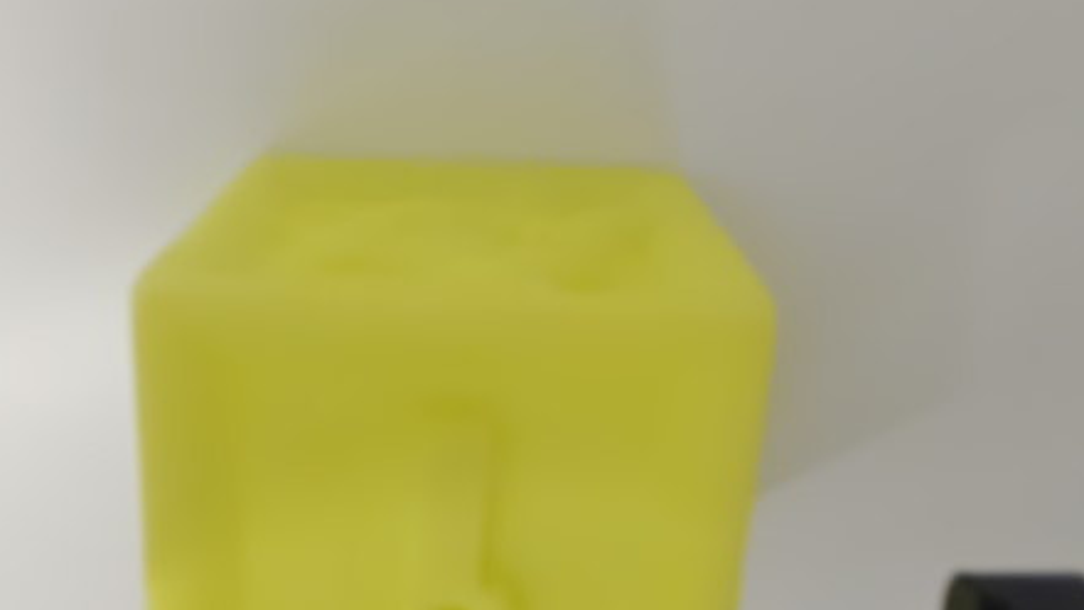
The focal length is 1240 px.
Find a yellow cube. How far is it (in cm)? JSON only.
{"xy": [455, 394], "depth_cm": 10.2}
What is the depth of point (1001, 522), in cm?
16.2
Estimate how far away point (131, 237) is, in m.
0.151
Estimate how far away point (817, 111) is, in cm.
14.6
